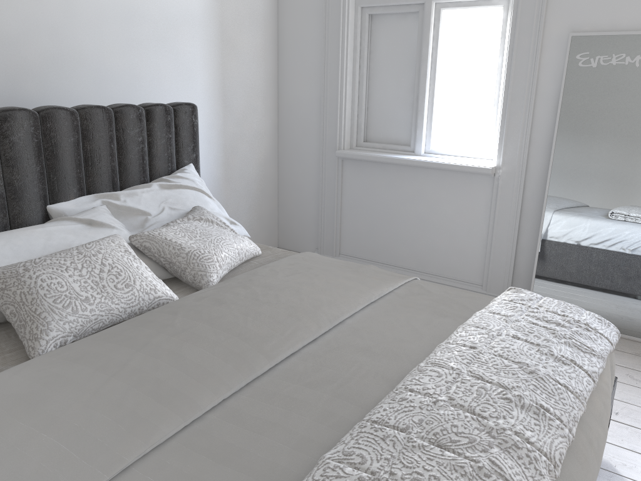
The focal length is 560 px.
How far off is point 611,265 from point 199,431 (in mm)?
2517

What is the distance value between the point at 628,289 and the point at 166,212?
2.38 m

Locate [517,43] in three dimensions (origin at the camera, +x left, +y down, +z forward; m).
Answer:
(-1.08, -1.07, 3.05)

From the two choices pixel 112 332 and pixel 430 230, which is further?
pixel 430 230

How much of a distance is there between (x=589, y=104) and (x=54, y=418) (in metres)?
2.82

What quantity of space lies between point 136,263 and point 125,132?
2.79 feet

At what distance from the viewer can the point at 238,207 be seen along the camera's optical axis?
12.9 ft

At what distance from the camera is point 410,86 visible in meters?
3.64

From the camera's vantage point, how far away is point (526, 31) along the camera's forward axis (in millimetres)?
3015

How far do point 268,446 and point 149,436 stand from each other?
0.82ft

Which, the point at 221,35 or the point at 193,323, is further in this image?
the point at 221,35

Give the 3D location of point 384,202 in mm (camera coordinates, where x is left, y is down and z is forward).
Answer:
(-432, -244, 3773)

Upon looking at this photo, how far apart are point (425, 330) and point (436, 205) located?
6.42ft

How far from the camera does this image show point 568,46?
291cm

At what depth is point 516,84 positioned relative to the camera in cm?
310

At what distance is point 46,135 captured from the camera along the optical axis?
7.21 feet

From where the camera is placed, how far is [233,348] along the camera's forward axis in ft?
4.85

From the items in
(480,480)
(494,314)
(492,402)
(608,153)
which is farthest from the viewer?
(608,153)

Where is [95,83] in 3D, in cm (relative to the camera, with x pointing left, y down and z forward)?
(116, -80, 287)

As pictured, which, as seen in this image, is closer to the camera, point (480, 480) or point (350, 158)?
point (480, 480)

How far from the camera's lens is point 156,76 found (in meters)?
3.17

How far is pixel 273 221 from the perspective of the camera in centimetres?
430

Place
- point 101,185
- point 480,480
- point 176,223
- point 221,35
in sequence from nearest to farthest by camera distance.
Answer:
point 480,480
point 176,223
point 101,185
point 221,35
